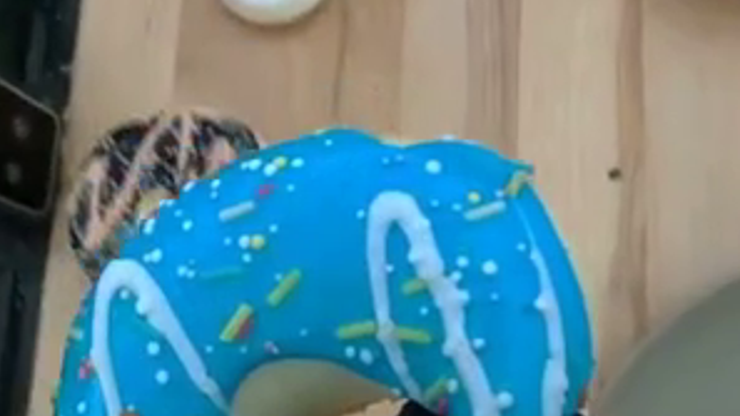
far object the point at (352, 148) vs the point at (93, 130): the point at (93, 130)
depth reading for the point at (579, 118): 0.31m
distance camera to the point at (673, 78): 0.30m
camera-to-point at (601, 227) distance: 0.29m
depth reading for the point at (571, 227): 0.29m
